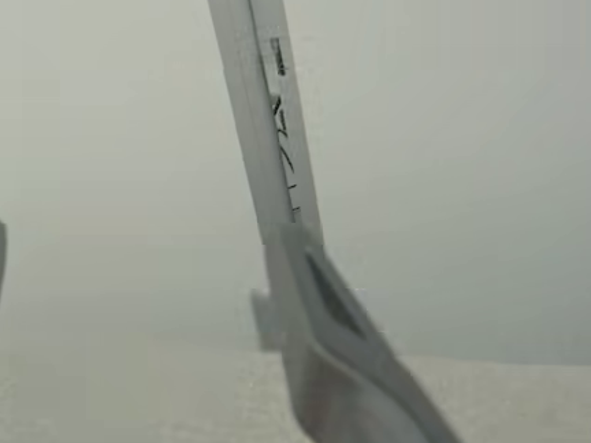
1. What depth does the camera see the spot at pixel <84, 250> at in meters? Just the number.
0.795
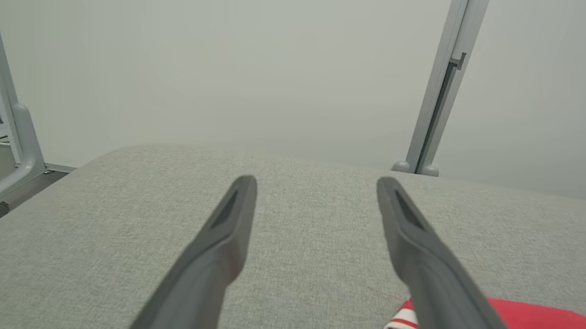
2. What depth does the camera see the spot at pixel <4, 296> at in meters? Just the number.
0.238
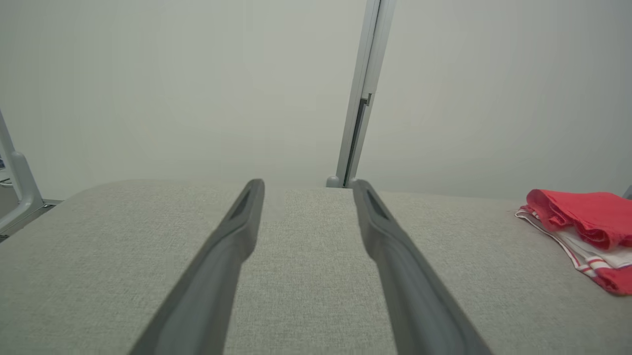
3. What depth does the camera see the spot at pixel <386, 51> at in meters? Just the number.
0.629
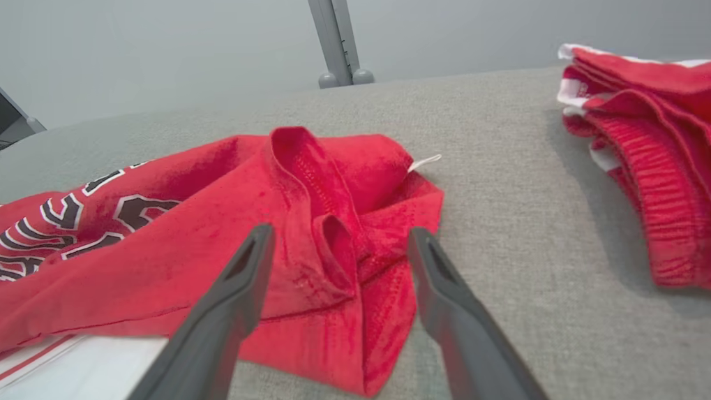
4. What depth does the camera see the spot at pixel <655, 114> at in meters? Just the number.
0.145
